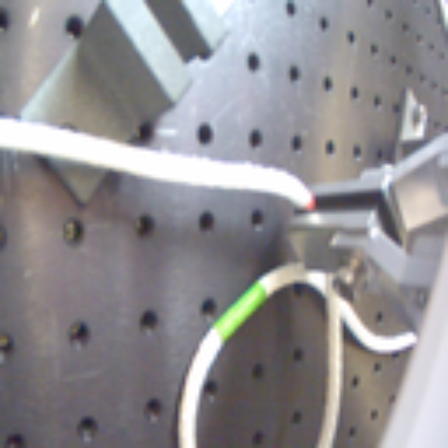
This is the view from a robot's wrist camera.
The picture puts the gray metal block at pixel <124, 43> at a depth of 8.9 cm.
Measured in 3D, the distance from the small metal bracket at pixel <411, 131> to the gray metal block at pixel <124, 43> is 20.3 cm.
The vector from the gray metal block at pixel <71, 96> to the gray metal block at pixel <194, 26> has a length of 3.9 cm.
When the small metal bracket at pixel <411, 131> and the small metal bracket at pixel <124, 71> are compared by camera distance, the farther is the small metal bracket at pixel <411, 131>.
